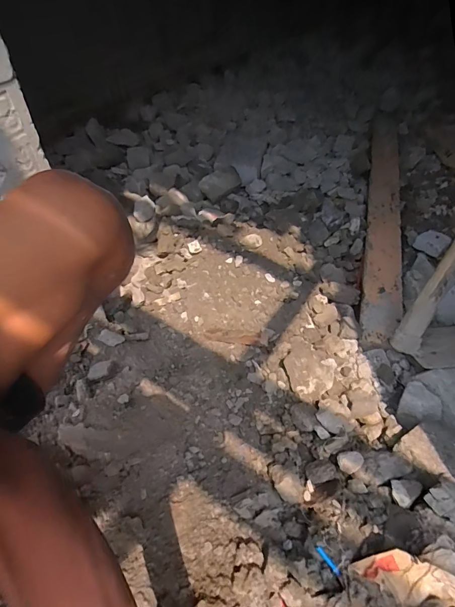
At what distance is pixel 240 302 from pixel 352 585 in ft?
2.261

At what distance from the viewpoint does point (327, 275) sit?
1.167m

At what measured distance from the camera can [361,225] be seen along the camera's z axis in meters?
1.306

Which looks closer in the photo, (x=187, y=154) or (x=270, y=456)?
(x=270, y=456)

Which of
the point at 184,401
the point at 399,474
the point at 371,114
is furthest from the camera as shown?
the point at 371,114

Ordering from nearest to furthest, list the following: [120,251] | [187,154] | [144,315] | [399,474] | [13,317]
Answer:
[13,317] → [120,251] → [399,474] → [144,315] → [187,154]

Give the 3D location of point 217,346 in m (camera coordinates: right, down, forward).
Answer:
(-0.025, 0.107, 0.908)

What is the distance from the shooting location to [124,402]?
0.725 meters

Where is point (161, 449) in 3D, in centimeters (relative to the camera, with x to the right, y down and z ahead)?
(-11.9, 26.6, 65.6)

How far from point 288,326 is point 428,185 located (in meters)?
1.184

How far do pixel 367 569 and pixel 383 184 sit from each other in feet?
4.407

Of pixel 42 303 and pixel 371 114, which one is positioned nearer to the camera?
pixel 42 303

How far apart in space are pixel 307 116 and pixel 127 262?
1918 millimetres

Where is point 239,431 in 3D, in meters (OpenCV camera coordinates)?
(0.024, 0.264, 0.747)

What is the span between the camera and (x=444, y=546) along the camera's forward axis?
488 millimetres

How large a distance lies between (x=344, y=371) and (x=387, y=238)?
1.959 feet

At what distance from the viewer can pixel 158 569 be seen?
1.654ft

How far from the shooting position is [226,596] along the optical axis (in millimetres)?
480

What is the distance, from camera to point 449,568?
47.5 centimetres

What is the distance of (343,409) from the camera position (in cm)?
72.3

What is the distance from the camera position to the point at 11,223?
285mm

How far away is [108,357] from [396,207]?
1182mm

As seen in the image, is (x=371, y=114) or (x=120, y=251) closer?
(x=120, y=251)
